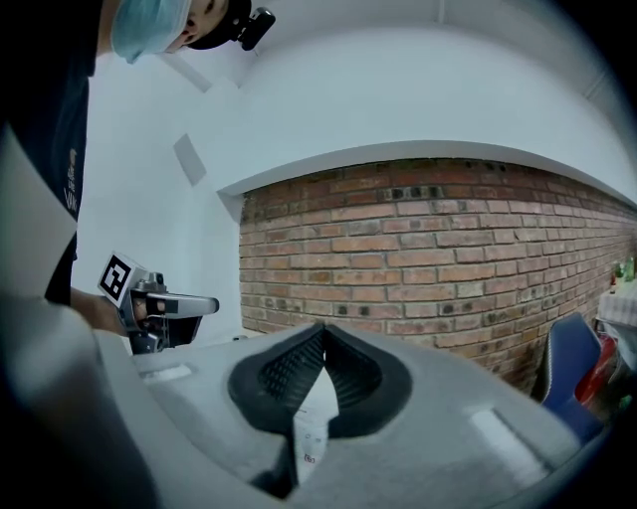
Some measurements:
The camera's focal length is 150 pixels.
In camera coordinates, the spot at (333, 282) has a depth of 54.6 cm.
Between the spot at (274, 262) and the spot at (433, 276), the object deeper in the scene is the spot at (274, 262).
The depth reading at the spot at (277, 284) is 62.2 cm.
